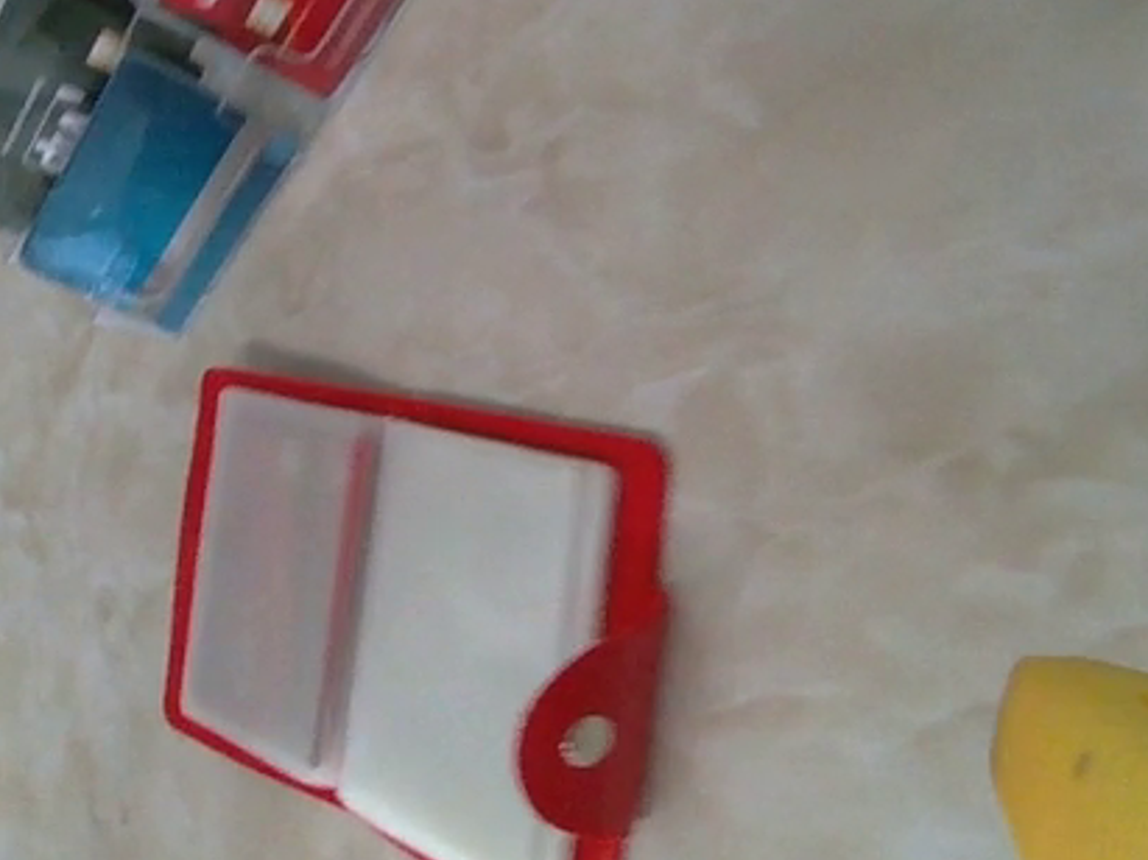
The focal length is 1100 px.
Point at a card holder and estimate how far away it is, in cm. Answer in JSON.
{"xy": [406, 596], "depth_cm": 26.6}
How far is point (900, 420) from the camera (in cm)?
19.3
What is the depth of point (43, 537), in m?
0.426
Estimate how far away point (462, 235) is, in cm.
27.8
